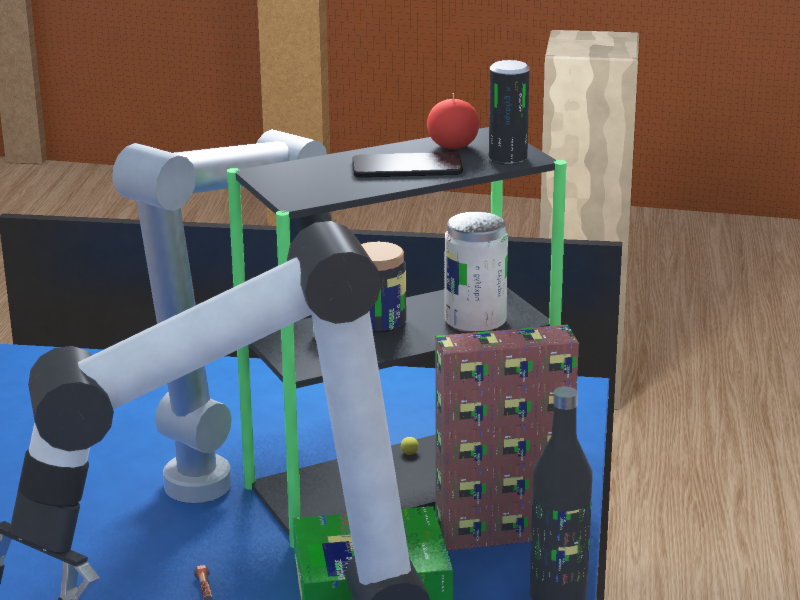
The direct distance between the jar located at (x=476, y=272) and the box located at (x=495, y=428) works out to 0.22 m.
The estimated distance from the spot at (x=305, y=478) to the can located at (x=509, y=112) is 0.63 m.
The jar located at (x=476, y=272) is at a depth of 2.31 m.
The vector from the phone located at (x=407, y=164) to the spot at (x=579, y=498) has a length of 0.50 m.
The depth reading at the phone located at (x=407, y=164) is 2.26 m.
